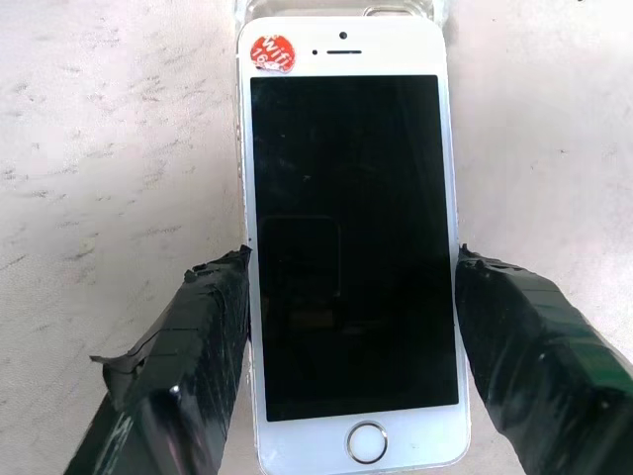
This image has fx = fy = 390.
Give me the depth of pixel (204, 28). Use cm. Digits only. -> 10.7
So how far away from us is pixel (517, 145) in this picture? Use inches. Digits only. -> 4.5
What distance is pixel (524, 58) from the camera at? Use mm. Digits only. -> 114
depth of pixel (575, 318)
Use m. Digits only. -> 0.064
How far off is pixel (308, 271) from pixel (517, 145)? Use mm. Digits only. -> 73
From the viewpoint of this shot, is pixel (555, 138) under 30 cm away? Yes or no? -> Yes
